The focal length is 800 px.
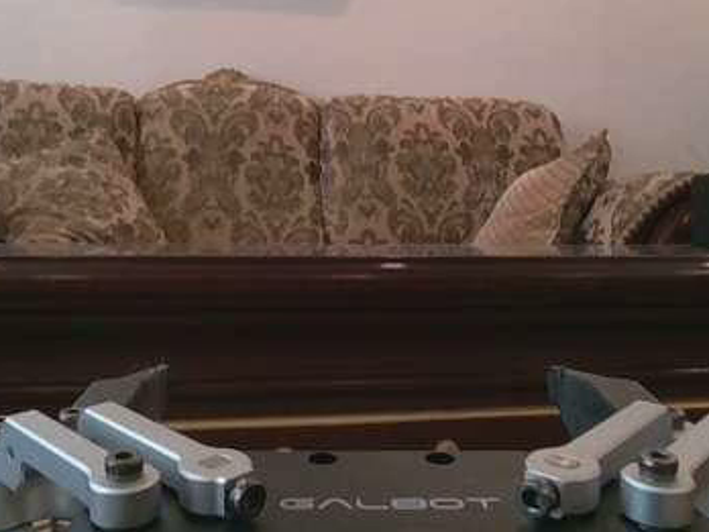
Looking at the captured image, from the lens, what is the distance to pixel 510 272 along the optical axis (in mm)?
490

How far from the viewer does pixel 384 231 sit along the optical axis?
218.0cm

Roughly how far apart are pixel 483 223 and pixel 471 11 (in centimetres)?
86.7

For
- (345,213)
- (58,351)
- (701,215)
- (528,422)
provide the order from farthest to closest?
(345,213) → (701,215) → (528,422) → (58,351)

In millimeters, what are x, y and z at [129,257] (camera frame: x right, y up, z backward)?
(-128, 5, -449)

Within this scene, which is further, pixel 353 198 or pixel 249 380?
pixel 353 198

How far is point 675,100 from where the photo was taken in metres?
2.761

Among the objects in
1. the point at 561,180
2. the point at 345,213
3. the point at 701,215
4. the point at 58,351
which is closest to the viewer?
the point at 58,351

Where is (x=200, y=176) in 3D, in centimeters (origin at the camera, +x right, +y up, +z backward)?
(-41.9, 24.5, -213.5)

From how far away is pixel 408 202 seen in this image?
2205 mm

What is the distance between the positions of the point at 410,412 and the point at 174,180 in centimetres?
172.6

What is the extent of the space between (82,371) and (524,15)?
2.465 metres

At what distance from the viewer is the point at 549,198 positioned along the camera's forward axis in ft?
6.253

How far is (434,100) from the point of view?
231.0 centimetres

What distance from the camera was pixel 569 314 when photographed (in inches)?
20.12

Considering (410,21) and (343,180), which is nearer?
(343,180)

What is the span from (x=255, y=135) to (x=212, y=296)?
1.782 metres

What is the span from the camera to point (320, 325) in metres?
0.480

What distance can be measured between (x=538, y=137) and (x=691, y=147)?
2.561 ft

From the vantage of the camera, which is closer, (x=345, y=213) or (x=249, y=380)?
(x=249, y=380)

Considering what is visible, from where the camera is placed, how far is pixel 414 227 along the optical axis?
2.193m

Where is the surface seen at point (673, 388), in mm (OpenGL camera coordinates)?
(212, -81, -545)

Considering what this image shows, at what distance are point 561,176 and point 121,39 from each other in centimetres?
138.1
